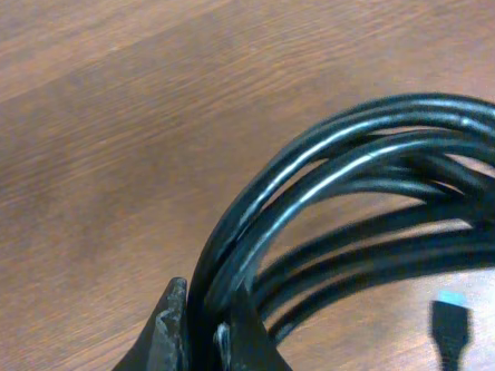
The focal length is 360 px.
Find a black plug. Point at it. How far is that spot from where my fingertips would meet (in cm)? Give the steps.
Where the fingertips would meet: at (210, 299), depth ≈ 9.5 cm
Black plug: at (449, 313), depth ≈ 27.0 cm
Ahead = object depth − fingertip depth = 27.0 − 9.5 = 17.5 cm
Right of the fingertips ≈ 17.9 cm
Down from the fingertips ≈ 7.4 cm
Straight-line distance = √(ahead² + right² + down²) = √(17.5² + 17.9² + 7.4²) = 26.1 cm
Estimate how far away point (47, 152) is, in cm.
33.3
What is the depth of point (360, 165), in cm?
9.5
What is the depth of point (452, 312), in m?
0.270
